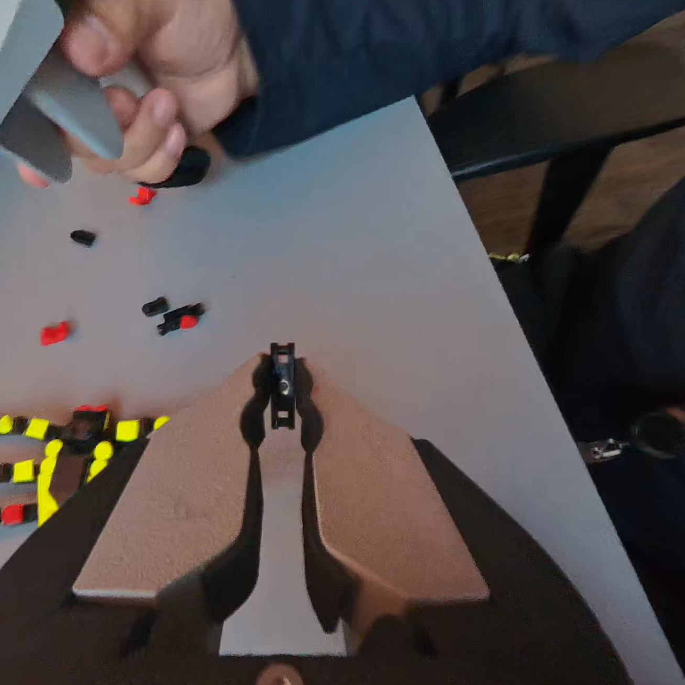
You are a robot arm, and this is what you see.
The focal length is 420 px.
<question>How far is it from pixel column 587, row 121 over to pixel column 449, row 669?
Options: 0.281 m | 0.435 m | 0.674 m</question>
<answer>0.435 m</answer>
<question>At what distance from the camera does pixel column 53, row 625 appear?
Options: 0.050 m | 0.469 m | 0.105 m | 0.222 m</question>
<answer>0.050 m</answer>
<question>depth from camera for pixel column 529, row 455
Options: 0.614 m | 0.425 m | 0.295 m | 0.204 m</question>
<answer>0.204 m</answer>
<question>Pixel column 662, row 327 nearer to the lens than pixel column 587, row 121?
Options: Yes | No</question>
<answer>Yes</answer>
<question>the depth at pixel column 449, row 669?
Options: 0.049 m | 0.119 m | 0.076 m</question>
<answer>0.049 m</answer>
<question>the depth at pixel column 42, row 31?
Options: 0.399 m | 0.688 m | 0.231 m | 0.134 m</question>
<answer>0.134 m</answer>
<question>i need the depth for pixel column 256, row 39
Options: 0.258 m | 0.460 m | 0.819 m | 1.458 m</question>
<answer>0.258 m</answer>
